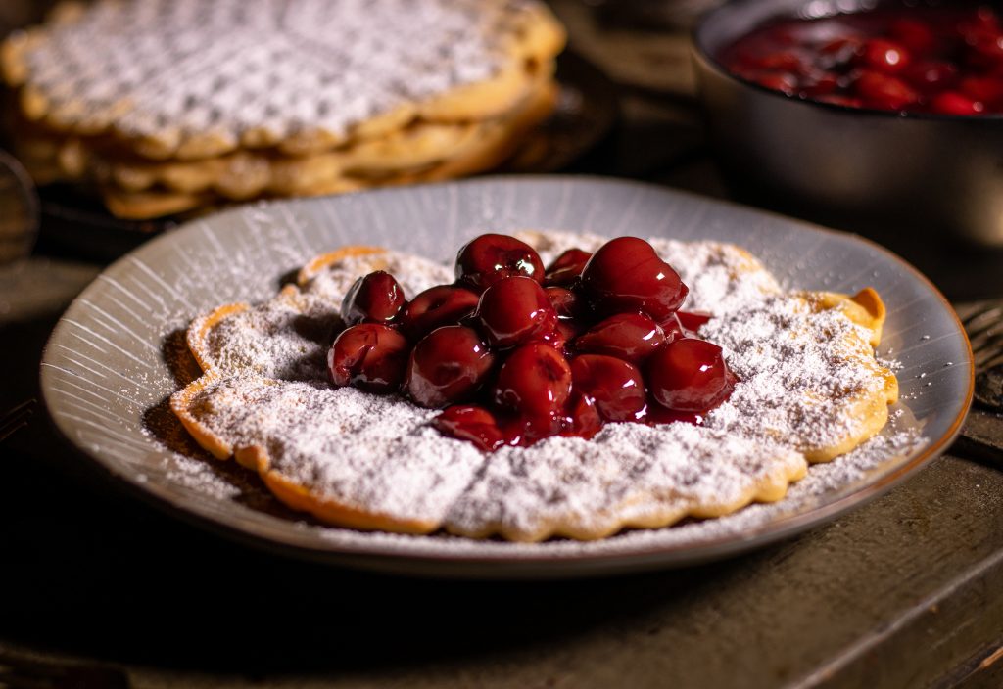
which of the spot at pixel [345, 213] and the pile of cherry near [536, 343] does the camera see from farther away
spot at pixel [345, 213]
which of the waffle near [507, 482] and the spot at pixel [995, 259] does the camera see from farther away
spot at pixel [995, 259]
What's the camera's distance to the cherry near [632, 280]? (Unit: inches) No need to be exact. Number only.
15
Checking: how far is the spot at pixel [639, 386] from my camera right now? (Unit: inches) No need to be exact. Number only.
15
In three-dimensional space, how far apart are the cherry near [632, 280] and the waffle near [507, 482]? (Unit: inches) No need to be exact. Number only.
3
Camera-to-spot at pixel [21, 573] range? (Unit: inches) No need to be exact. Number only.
15
